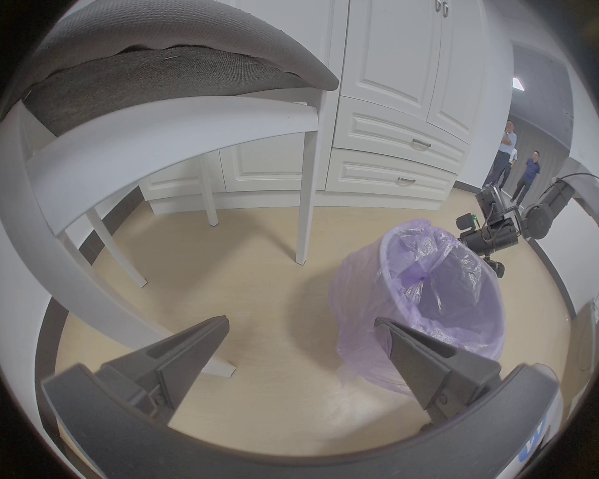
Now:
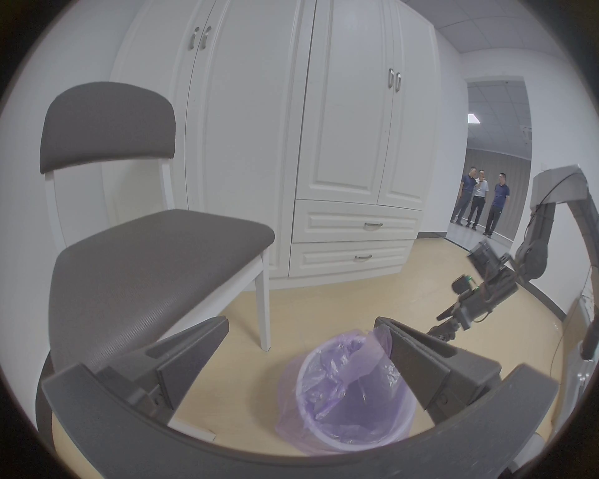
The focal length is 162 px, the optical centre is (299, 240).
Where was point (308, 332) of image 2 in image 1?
[347, 249]
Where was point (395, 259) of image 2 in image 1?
[436, 193]
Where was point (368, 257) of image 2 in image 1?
[412, 182]
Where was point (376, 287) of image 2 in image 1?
[415, 217]
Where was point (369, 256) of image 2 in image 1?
[412, 180]
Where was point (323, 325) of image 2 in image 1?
[364, 243]
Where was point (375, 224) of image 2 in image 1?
[423, 143]
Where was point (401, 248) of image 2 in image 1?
[444, 181]
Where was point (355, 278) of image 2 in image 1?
[394, 206]
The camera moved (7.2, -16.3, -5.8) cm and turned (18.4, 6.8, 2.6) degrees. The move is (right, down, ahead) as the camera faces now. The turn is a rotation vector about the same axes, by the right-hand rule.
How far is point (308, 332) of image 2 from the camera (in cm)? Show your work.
In image 1: (347, 249)
Lens distortion: too large to triangulate
Depth by eye ≈ 57.4 cm
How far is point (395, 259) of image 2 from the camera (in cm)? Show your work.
In image 1: (436, 193)
Lens distortion: too large to triangulate
Depth by eye ≈ 91.8 cm
